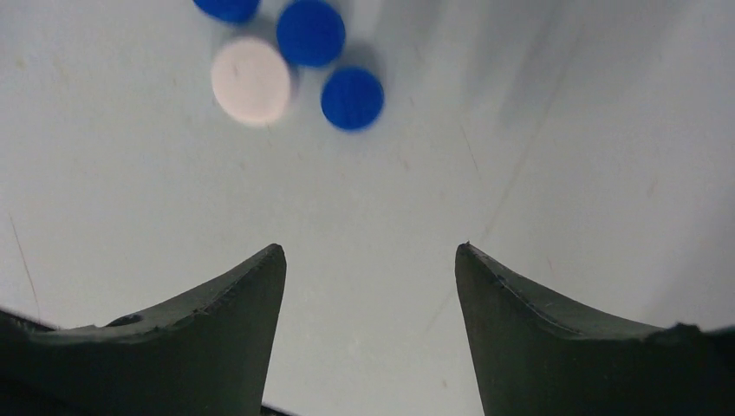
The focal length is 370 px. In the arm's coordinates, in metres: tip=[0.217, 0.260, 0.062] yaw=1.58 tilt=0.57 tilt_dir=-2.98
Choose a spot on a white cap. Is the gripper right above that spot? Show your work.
White cap: at (251, 80)
Where the gripper would land: (380, 208)
Error right in the picture: about -0.058 m
Error up in the picture: about 0.067 m
Picture right, in the arm's axes = (cos(yaw), sin(yaw)) = (cos(1.58), sin(1.58)) = (-0.009, 1.000)
Picture up, in the arm's axes = (-sin(yaw), cos(yaw)) = (-1.000, -0.009)
Move = error right * picture right + error up * picture up = -0.058 * (-0.009, 1.000) + 0.067 * (-1.000, -0.009) = (-0.066, -0.059) m
Goal = tip + move = (0.217, 0.260) + (-0.066, -0.059) = (0.151, 0.201) m
Length of the move = sqrt((-0.066)^2 + (-0.059)^2) = 0.089 m
Lined up (within 0.02 m)? 0.089 >= 0.02, so no
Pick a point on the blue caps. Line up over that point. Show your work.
Blue caps: at (352, 98)
Where the gripper would land: (380, 208)
Error right in the picture: about -0.012 m
Error up in the picture: about 0.057 m
Picture right, in the arm's axes = (cos(yaw), sin(yaw)) = (cos(1.58), sin(1.58)) = (-0.009, 1.000)
Picture up, in the arm's axes = (-sin(yaw), cos(yaw)) = (-1.000, -0.009)
Move = error right * picture right + error up * picture up = -0.012 * (-0.009, 1.000) + 0.057 * (-1.000, -0.009) = (-0.057, -0.013) m
Goal = tip + move = (0.217, 0.260) + (-0.057, -0.013) = (0.160, 0.247) m
Length of the move = sqrt((-0.057)^2 + (-0.013)^2) = 0.058 m
Lined up before moving (within 0.02 m)? 0.058 >= 0.02, so no
